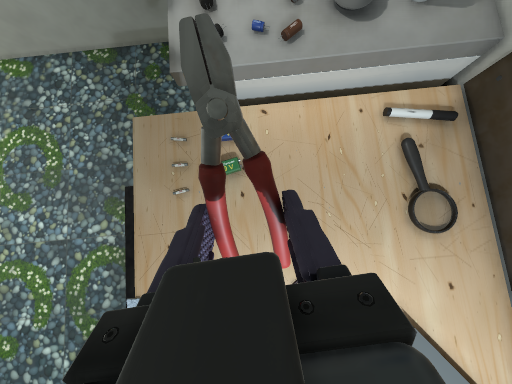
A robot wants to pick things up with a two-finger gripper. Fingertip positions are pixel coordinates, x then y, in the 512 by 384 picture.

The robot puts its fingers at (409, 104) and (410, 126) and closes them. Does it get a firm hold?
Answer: Yes

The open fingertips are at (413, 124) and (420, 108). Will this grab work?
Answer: Yes

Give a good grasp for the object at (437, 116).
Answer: [[417, 107], [417, 124]]

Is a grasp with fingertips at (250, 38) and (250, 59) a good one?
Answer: No

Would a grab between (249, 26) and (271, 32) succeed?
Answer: Yes

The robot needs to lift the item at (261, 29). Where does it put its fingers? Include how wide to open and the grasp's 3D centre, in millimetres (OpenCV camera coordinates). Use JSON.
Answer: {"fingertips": [[260, 19], [260, 40]], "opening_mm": 41, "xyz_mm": [8, -286, 362]}

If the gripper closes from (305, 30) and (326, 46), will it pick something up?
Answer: No

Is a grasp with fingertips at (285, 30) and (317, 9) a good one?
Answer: No

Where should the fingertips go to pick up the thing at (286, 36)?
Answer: [[283, 28], [296, 42]]

